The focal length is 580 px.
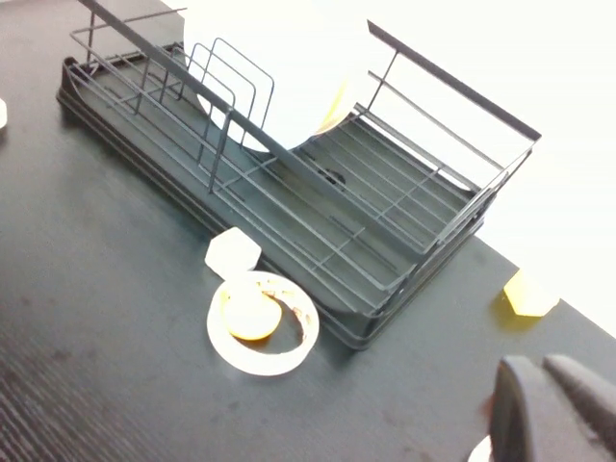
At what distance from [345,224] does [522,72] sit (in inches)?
10.24

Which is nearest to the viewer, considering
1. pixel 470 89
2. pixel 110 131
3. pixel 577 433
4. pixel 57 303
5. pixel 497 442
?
pixel 577 433

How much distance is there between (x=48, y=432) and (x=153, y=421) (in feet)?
0.22

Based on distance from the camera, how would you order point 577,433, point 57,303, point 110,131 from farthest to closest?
point 110,131 → point 57,303 → point 577,433

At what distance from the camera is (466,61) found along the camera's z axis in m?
0.68

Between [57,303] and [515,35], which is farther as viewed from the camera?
[515,35]

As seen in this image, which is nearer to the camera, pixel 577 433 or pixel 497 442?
pixel 577 433

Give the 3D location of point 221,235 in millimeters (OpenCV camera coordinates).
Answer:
(-77, -8, 532)

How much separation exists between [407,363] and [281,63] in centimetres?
32.9

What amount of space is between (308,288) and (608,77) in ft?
1.23

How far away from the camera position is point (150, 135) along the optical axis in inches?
23.54

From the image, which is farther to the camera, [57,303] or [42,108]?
[42,108]

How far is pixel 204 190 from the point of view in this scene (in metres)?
0.57

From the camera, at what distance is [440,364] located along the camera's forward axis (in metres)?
0.54

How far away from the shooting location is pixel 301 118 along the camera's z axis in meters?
0.62

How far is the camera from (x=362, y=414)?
47.6 cm

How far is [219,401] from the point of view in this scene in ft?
1.45

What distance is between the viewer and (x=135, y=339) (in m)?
0.45

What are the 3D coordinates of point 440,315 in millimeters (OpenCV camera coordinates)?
(135, 72, 590)

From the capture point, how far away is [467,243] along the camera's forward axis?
0.69 meters

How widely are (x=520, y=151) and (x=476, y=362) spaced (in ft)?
0.89

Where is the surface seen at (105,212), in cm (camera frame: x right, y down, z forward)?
(-18.2, -2.9, 53.1)

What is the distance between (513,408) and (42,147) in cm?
54.8
